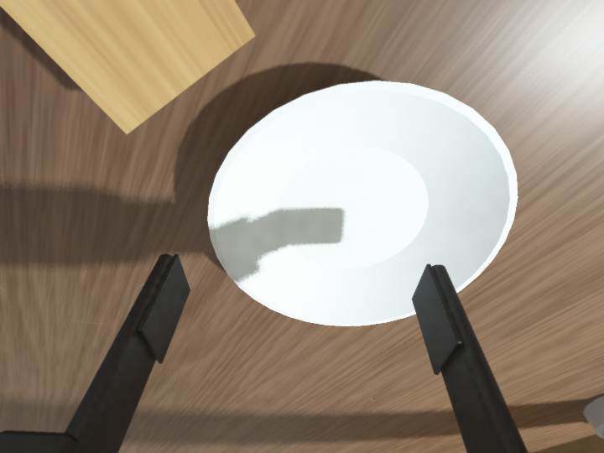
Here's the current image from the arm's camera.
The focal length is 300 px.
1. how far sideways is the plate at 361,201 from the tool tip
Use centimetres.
About 2.9 centimetres to the right, I think.
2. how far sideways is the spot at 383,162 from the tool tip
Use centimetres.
About 3.7 centimetres to the right, I think.
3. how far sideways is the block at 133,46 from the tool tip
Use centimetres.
About 4.4 centimetres to the left, I think.
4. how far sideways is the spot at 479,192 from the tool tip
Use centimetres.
About 7.9 centimetres to the right, I think.
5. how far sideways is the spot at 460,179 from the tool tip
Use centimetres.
About 7.1 centimetres to the right, I think.
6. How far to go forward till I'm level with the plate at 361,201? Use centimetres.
The plate at 361,201 is 4.1 centimetres ahead.
